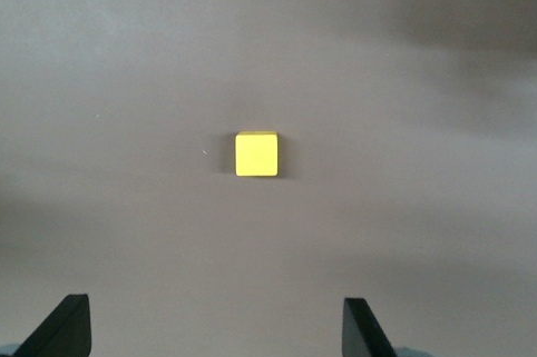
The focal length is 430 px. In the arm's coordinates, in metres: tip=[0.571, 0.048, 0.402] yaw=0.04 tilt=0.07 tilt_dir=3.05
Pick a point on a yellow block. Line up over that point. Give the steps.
Yellow block: pixel (257, 147)
Spot straight below the gripper: (257, 169)
Offset right in the picture ≈ 0.000 m
Offset up in the picture ≈ 0.027 m
Picture right, in the arm's axes = (cos(yaw), sin(yaw)) = (cos(0.04), sin(0.04)) = (0.999, 0.040)
Picture up, in the arm's axes = (-sin(yaw), cos(yaw)) = (-0.040, 0.999)
Move = offset right × picture right + offset up × picture up = 0.000 × (0.999, 0.040) + 0.027 × (-0.040, 0.999) = (-0.001, 0.027) m
Goal = tip + move = (0.571, 0.048) + (-0.001, 0.027) = (0.570, 0.075) m
Length of the move = √((-0.001)² + 0.027²) = 0.027 m
Lined up before moving (within 0.02 m)? 0.027 ≥ 0.02, so no
